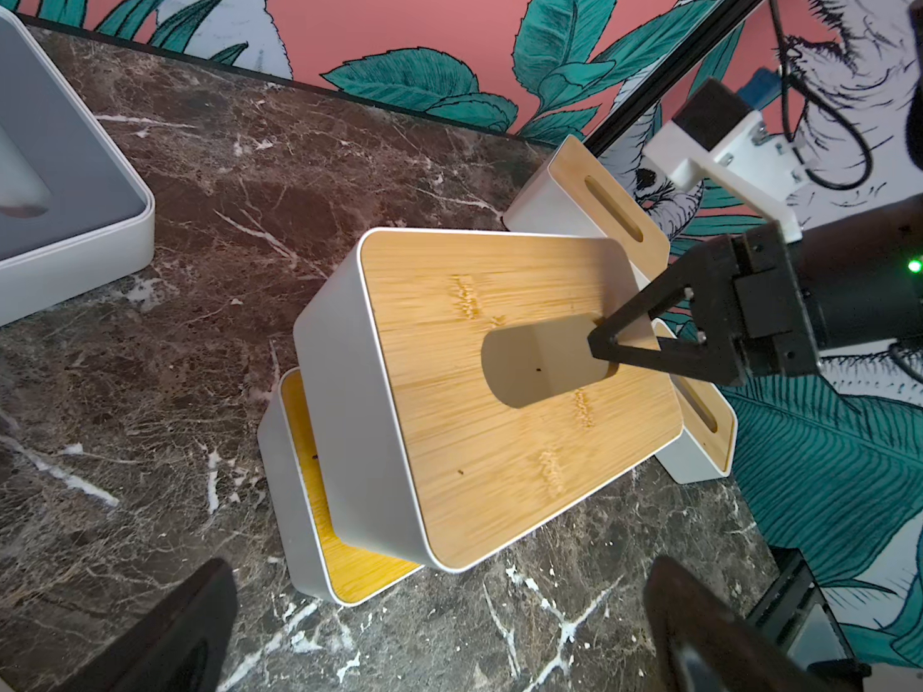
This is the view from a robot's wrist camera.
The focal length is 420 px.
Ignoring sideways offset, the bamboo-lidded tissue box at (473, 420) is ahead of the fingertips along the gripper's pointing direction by 81 mm.
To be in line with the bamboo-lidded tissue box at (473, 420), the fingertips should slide 16 mm right.
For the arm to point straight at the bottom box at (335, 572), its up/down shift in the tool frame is 113 mm down.
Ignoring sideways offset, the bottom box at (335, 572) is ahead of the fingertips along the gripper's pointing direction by 83 mm.
